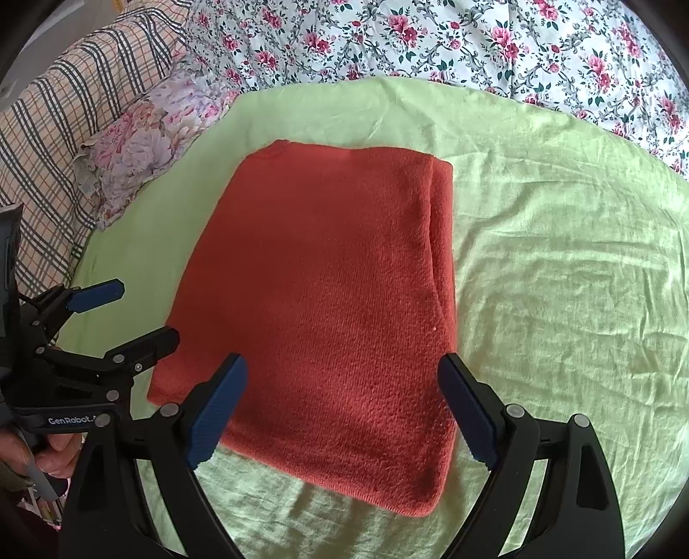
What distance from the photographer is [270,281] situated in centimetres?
18.6

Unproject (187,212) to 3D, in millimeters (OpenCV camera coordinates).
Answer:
(-234, -108, 345)

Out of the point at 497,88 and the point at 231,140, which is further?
the point at 231,140

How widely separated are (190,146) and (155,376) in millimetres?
518

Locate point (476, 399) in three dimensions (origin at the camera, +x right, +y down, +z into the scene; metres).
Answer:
(0.043, 0.037, 0.069)

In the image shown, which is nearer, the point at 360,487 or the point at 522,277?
the point at 360,487

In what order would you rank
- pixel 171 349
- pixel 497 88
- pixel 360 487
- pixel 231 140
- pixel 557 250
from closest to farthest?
pixel 360 487 → pixel 171 349 → pixel 557 250 → pixel 497 88 → pixel 231 140

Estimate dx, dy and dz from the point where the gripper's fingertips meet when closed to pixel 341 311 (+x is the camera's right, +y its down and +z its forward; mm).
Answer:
(0, -19, 34)

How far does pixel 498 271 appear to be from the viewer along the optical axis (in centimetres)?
19.3

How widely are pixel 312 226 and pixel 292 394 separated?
129 millimetres

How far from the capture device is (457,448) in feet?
0.429

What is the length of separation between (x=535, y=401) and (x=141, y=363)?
24.3 cm

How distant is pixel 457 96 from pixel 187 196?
0.439 metres

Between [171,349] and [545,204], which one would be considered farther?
[545,204]

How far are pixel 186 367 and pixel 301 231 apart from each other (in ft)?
0.478

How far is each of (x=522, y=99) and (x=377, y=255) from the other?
0.332m

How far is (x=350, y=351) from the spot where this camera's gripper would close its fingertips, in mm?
22

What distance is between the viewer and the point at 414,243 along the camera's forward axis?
182 mm

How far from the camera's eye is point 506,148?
0.231m

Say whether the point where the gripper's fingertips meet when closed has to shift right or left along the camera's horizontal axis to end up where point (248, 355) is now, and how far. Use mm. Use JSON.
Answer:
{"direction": "left", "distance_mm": 62}

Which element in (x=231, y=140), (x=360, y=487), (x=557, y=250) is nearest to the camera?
(x=360, y=487)

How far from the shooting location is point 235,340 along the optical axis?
0.170 m

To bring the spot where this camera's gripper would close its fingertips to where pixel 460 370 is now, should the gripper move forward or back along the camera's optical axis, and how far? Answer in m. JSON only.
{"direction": "back", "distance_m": 0.045}

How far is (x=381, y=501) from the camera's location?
106 mm

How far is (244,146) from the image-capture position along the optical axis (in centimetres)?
37.7

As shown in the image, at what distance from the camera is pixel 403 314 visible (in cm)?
15.7

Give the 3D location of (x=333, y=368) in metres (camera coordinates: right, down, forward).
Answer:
(-0.004, 0.050, 0.148)
